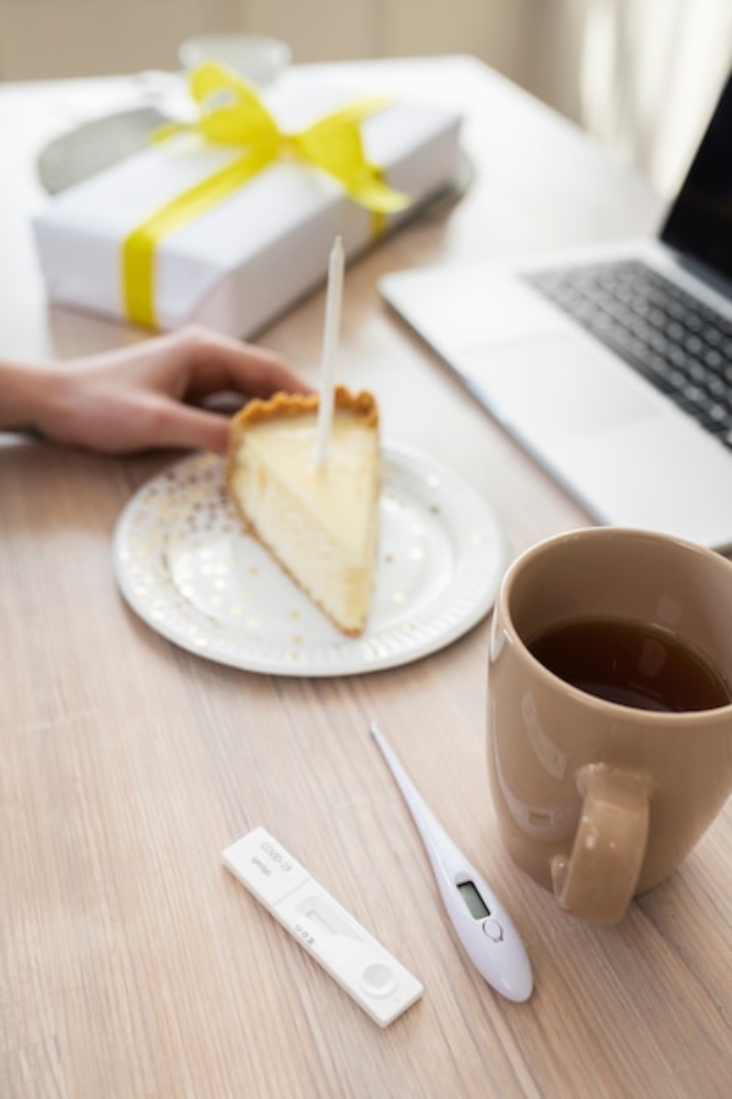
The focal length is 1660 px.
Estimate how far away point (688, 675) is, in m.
0.59
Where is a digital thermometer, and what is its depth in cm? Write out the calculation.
Pixel: (467, 894)
Edges: (373, 722), (523, 999)
Size in the image = sqrt((523 - 373)^2 + (999 - 722)^2) = 315 px
Actual size ≈ 11.0 cm
Distance = focal length * actual size / size in the image = 1660 * 11.0 / 315 = 58.0 cm
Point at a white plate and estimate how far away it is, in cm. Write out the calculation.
Pixel: (269, 610)
Edges: (118, 571), (501, 571)
Size in the image = 501 - 118 = 383 px
Actual size ≈ 16.4 cm
Distance = focal length * actual size / size in the image = 1660 * 16.4 / 383 = 71.1 cm
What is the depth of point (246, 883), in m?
0.59
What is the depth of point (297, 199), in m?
0.91
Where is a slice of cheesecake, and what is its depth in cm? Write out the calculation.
Pixel: (313, 495)
Edges: (283, 394), (353, 634)
Size in the image = sqrt((353 - 283)^2 + (634 - 394)^2) = 250 px
Actual size ≈ 10.8 cm
Distance = focal length * actual size / size in the image = 1660 * 10.8 / 250 = 71.7 cm
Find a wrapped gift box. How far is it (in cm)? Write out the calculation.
Pixel: (244, 223)
Edges: (44, 276), (459, 150)
Size in the image = sqrt((459 - 44)^2 + (276 - 150)^2) = 434 px
Actual size ≈ 23.5 cm
Distance = focal length * actual size / size in the image = 1660 * 23.5 / 434 = 89.9 cm
